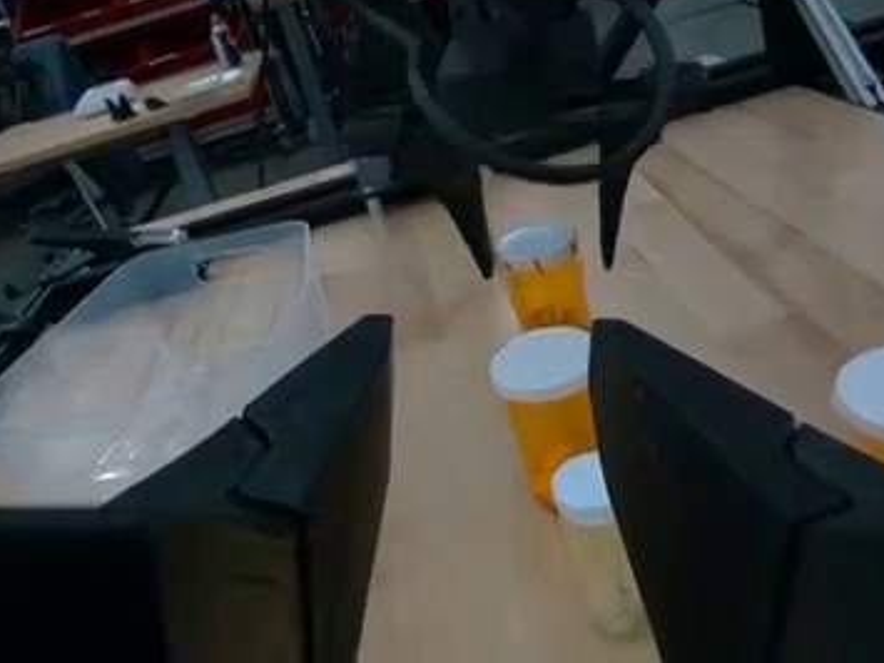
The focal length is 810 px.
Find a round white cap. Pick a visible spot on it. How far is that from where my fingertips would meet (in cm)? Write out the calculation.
Where the fingertips would meet: pixel (509, 363), depth ≈ 11.0 cm
Round white cap: pixel (581, 492), depth ≈ 26.7 cm
Forward = object depth - fingertip depth = 26.7 - 11.0 = 15.7 cm
Right of the fingertips ≈ 3.9 cm
Down from the fingertips ≈ 7.0 cm
Total distance = √(forward² + right² + down²) = √(15.7² + 3.9² + 7.0²) = 17.6 cm
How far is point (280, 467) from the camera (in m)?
0.07
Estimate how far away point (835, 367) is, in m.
0.38
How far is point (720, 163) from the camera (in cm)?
65.1
